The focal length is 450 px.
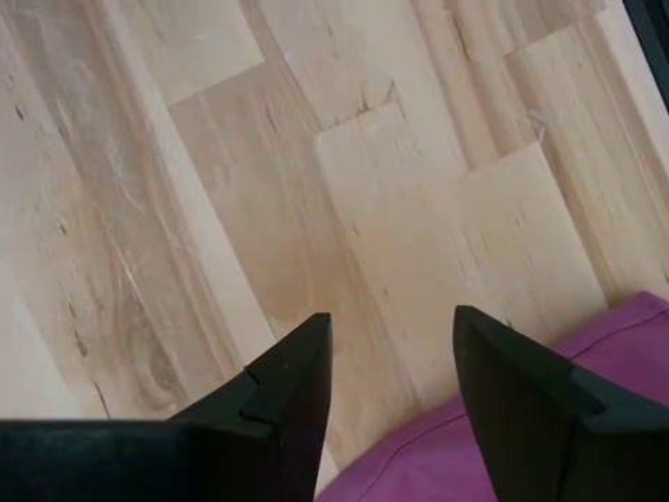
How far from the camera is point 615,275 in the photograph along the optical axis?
18.3cm

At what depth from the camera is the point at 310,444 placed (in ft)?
0.27

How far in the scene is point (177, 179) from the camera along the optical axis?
0.18m

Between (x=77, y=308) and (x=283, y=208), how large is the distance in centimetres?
9.4

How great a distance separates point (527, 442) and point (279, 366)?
0.04 meters

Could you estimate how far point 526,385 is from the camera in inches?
2.71

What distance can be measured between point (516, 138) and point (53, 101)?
7.35 inches

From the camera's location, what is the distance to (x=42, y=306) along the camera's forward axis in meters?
0.19

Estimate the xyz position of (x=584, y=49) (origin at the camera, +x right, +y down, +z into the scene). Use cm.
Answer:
(10.2, -8.2, 17.9)

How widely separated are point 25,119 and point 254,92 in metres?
0.09

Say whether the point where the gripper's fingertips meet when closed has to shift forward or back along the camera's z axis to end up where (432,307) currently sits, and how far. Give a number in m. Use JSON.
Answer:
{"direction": "forward", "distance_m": 0.076}

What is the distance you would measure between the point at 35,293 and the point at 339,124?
14.2 cm

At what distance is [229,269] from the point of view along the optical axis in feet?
0.61

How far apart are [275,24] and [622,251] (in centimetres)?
16.9

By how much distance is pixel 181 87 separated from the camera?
18.2cm

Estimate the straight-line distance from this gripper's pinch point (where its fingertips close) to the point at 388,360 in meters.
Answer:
0.08

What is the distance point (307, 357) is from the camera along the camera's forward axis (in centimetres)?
8.0

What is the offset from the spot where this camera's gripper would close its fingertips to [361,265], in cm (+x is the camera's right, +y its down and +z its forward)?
(-0.3, -1.4, 7.5)

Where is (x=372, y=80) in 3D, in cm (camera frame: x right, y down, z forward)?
(1.5, -6.8, 18.1)

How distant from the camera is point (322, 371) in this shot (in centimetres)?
9.1

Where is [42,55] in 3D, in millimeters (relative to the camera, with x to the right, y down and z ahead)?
(-116, -78, 182)

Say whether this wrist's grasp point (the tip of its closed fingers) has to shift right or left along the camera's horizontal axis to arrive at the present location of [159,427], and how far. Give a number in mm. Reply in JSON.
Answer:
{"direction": "left", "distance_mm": 28}
